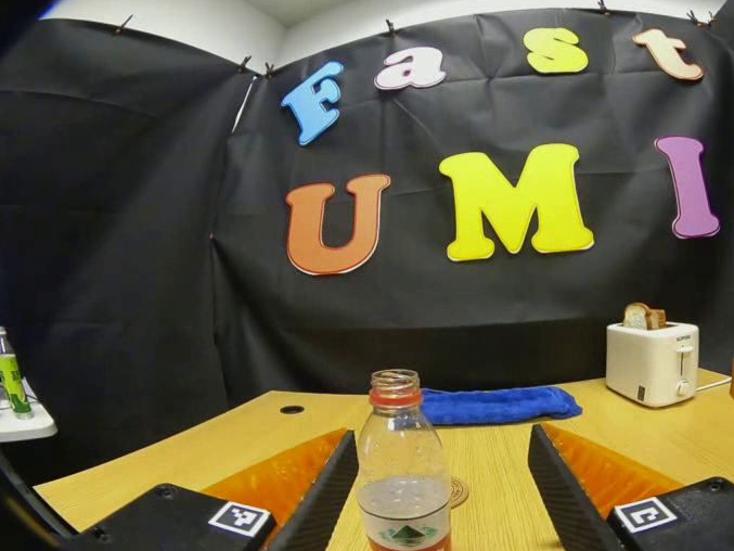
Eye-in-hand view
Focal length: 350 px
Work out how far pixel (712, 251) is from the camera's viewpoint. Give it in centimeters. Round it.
~51 cm

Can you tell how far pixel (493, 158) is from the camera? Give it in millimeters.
~750 mm

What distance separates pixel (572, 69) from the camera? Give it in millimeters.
~691 mm

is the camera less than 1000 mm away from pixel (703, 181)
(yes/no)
Yes

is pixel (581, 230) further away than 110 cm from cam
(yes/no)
No

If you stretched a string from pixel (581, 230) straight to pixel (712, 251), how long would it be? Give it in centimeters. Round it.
~37 cm

